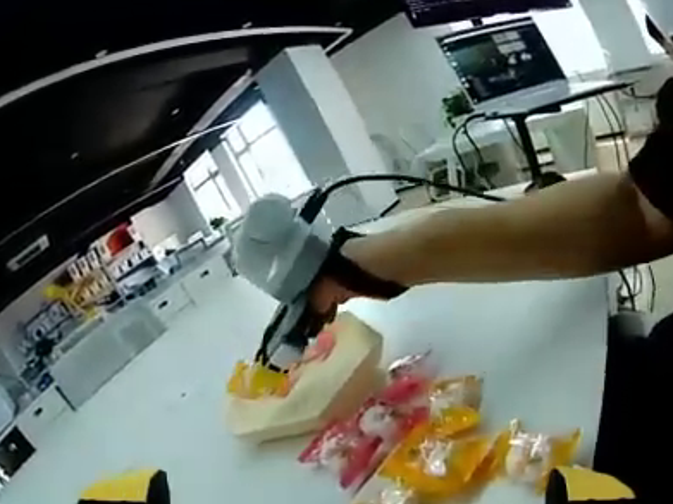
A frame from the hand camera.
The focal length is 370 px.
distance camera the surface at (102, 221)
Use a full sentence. The surface at (102, 221) lies at roughly 554.3 centimetres from the camera.
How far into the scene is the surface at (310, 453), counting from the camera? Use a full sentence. The z-distance from the camera to the surface at (310, 453) is 27.4 centimetres.
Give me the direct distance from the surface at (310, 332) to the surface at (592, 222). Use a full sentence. The actual distance between the surface at (310, 332) and the surface at (592, 222) is close to 26.2 centimetres.
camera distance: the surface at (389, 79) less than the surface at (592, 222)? no
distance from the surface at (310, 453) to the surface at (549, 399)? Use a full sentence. In the real scene, the surface at (310, 453) and the surface at (549, 399) are separated by 20.1 centimetres, point to point.
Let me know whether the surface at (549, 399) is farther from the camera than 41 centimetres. no
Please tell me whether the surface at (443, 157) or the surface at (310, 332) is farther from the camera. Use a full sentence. Between the surface at (443, 157) and the surface at (310, 332), the one lying at greater depth is the surface at (443, 157).
